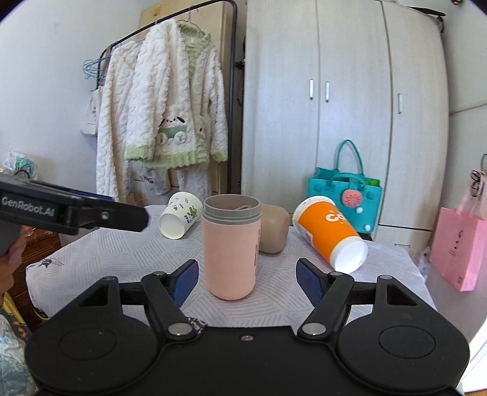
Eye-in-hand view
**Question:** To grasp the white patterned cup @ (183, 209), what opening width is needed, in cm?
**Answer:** About 5.7 centimetres, judging by the image.

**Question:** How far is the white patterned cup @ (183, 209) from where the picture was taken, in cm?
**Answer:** About 39.3 centimetres from the camera.

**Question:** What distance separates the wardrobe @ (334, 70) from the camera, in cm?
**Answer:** I'd say 81.9 centimetres.

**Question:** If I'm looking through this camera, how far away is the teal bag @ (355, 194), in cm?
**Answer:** Approximately 76.0 centimetres.

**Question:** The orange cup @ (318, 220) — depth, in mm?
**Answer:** 348 millimetres.

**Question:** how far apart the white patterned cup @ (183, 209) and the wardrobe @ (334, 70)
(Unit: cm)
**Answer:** About 91.6 centimetres, straight-line.

